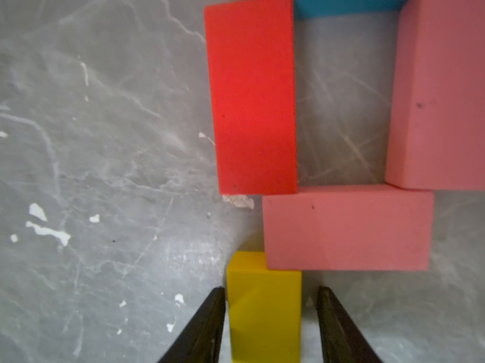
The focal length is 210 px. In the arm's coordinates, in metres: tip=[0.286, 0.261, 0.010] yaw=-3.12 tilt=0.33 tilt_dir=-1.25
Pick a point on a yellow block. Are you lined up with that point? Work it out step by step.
Yellow block: pixel (264, 308)
Spot straight below the gripper: (268, 299)
Error right in the image ≈ 0.000 m
Error up in the image ≈ 0.004 m
Image right, in the arm's axes = (cos(yaw), sin(yaw)) = (cos(-3.12), sin(-3.12)) = (-1.000, -0.022)
Image up, in the arm's axes = (-sin(yaw), cos(yaw)) = (0.022, -1.000)
Move = error right × image right + error up × image up = 0.000 × (-1.000, -0.022) + 0.004 × (0.022, -1.000) = (0.000, -0.004) m
New position = tip + move = (0.286, 0.261) + (0.000, -0.004) = (0.286, 0.257) m
Distance to move = √(0.000² + (-0.004)²) = 0.004 m
Lined up (within 0.02 m)? 0.004 < 0.02, so yes
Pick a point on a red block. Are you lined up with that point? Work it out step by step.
Red block: pixel (253, 97)
Spot straight below the gripper: (268, 299)
Error right in the image ≈ -0.004 m
Error up in the image ≈ 0.081 m
Image right, in the arm's axes = (cos(yaw), sin(yaw)) = (cos(-3.12), sin(-3.12)) = (-1.000, -0.022)
Image up, in the arm's axes = (-sin(yaw), cos(yaw)) = (0.022, -1.000)
Move = error right × image right + error up × image up = -0.004 × (-1.000, -0.022) + 0.081 × (0.022, -1.000) = (0.006, -0.081) m
New position = tip + move = (0.286, 0.261) + (0.006, -0.081) = (0.292, 0.180) m
Distance to move = √(0.006² + (-0.081)²) = 0.081 m
Lined up (within 0.02 m)? 0.081 ≥ 0.02, so no
